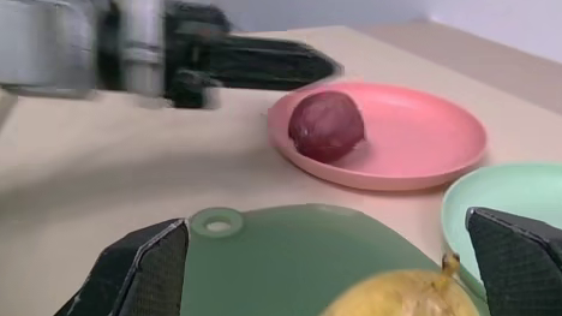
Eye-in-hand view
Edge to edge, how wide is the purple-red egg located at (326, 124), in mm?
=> About 60 mm
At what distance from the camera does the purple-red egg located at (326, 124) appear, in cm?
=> About 38.4 cm
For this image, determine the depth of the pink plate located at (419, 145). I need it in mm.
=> About 426 mm
